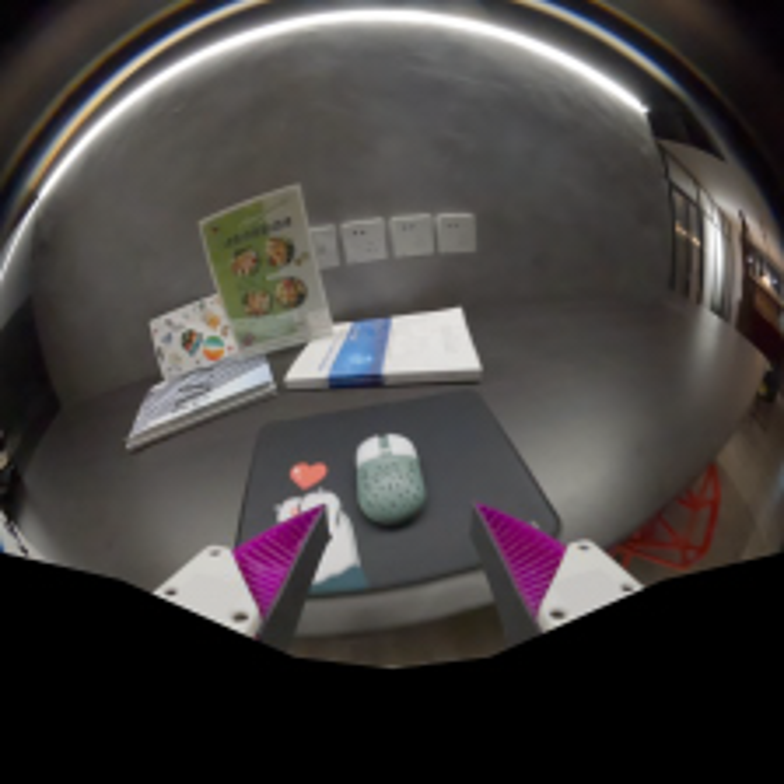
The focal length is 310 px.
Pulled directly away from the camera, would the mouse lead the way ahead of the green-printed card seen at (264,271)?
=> no
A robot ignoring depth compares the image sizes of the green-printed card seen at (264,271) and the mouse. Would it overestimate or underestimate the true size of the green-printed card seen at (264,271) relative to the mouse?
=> underestimate
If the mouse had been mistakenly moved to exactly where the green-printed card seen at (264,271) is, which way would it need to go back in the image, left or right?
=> right
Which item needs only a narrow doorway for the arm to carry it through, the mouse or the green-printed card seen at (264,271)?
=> the mouse
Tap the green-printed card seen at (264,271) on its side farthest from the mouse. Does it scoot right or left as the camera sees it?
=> right
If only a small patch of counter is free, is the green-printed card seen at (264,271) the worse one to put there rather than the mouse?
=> yes
